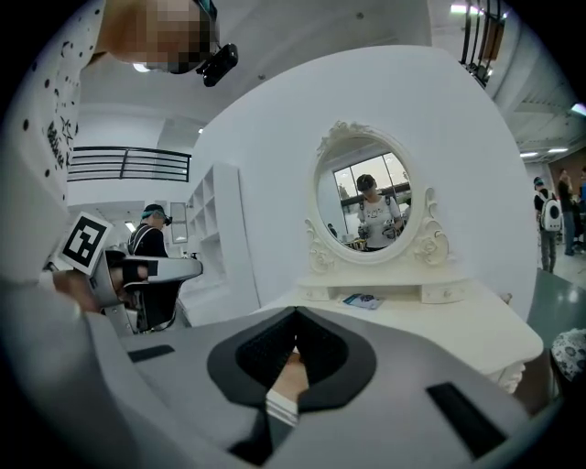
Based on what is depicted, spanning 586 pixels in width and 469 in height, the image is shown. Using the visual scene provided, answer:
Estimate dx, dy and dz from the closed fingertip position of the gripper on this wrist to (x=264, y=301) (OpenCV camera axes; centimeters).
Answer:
(-26.7, 52.1, 105.1)

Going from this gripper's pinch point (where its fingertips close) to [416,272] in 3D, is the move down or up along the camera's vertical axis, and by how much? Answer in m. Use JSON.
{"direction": "down", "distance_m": 0.088}

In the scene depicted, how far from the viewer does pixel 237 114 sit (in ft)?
3.995

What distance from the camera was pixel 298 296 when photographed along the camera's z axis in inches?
28.04

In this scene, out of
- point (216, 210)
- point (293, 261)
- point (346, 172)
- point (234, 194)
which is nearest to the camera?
point (346, 172)

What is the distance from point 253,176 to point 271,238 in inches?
22.03

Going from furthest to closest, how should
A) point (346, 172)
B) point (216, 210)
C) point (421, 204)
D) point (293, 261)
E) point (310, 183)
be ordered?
point (216, 210)
point (293, 261)
point (310, 183)
point (346, 172)
point (421, 204)

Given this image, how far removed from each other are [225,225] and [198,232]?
0.687m

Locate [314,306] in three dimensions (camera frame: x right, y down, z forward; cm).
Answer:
(8.9, 30.9, 58.2)

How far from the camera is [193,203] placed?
148.6 cm

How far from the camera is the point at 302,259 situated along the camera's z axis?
0.846 meters

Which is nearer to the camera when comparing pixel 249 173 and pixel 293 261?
pixel 293 261

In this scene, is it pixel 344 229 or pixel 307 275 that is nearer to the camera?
pixel 344 229

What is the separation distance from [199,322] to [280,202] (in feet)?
3.389

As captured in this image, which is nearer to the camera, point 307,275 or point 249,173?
point 307,275

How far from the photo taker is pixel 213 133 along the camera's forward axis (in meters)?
1.654

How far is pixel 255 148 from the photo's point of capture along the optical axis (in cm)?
104.3

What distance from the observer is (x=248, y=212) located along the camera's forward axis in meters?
1.168

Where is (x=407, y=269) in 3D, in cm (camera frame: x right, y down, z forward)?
(47.0, 13.3, 47.4)

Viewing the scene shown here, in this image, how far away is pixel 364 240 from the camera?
613mm

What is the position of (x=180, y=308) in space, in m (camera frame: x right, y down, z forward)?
(-0.917, 0.569, 0.855)

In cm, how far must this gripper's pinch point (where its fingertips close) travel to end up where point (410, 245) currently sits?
59.6

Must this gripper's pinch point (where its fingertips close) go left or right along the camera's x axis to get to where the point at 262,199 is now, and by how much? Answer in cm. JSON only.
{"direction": "left", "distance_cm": 24.5}

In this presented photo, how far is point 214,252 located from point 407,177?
1.873 m

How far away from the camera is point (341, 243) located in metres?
0.678

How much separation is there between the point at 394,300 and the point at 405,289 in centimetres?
7.4

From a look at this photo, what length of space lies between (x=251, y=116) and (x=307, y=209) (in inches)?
45.88
